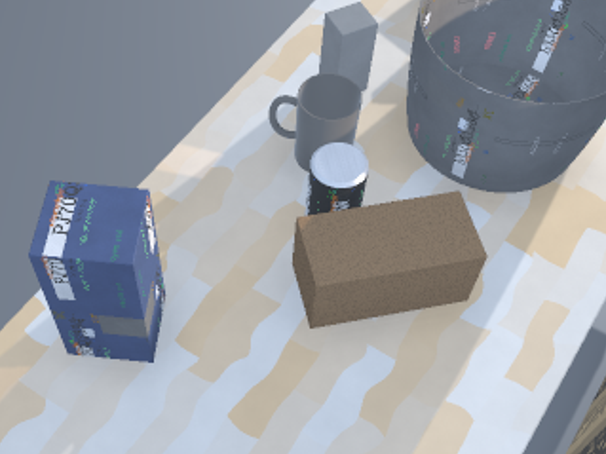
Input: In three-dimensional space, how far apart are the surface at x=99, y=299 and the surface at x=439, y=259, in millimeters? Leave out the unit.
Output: 365
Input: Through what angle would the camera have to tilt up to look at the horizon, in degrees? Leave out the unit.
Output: 54
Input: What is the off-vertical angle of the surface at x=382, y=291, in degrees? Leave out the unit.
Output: 0
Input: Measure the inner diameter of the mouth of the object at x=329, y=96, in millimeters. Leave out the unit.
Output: 75
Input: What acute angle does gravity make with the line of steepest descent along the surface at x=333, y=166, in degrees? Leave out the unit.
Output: 90
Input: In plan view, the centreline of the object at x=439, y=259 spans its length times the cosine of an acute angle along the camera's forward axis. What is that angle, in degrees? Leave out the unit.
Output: 71
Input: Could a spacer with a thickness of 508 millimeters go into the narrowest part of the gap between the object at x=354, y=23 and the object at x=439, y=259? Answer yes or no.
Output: no
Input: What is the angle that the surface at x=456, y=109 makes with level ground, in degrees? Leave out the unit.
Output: 88
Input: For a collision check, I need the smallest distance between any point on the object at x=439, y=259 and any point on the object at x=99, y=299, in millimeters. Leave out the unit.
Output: 157
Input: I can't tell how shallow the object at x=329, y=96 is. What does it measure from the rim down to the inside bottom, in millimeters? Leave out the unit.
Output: 99
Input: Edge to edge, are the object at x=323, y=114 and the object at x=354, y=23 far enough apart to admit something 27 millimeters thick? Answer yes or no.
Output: yes
